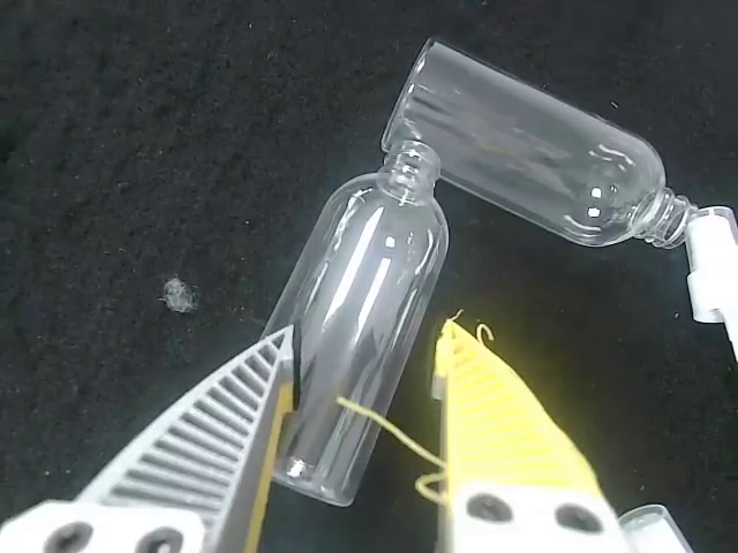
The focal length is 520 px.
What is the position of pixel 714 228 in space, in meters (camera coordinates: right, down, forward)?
(0.138, -0.016, 0.202)

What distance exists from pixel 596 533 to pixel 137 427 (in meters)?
0.133

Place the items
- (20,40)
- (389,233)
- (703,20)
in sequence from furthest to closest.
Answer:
(703,20)
(20,40)
(389,233)

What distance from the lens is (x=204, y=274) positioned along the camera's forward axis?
6.96 inches

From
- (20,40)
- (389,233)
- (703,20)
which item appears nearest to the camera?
(389,233)

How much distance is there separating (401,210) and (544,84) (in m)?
0.116

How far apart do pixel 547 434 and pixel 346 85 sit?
160mm

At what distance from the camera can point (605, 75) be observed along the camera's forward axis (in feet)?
0.777

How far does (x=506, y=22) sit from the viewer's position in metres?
0.237

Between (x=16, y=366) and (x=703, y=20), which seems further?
(x=703, y=20)

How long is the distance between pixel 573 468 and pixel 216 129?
0.533ft

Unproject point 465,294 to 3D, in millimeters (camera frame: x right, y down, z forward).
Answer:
(40, 9, 192)

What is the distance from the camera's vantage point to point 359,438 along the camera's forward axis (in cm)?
14.3

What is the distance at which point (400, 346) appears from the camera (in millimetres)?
154

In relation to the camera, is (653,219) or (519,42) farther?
(519,42)

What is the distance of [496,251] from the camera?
0.655 feet

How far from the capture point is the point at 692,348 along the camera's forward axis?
0.200 m

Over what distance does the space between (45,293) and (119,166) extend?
1.93 inches

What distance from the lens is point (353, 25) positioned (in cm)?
22.1

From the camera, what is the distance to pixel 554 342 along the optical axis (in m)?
0.192

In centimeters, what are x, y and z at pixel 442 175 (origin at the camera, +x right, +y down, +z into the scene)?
(2.9, -3.1, 17.4)

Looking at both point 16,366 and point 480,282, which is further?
point 480,282

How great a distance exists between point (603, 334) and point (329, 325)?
0.111m
